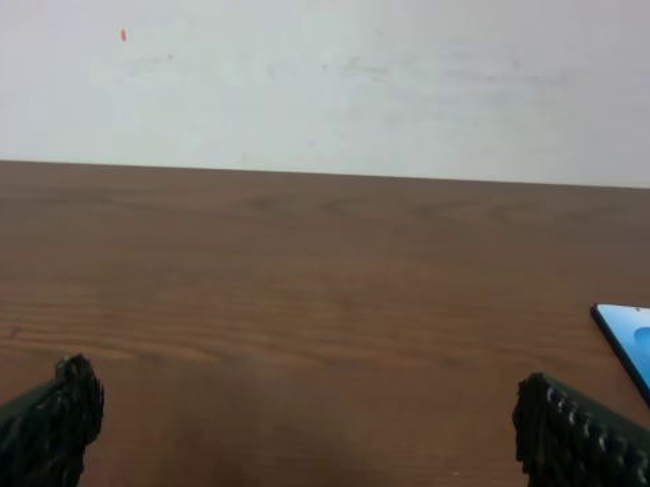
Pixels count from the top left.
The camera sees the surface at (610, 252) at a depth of 0.487 m.
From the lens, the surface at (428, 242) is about 0.477 m away.
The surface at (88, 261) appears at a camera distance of 0.405 m.
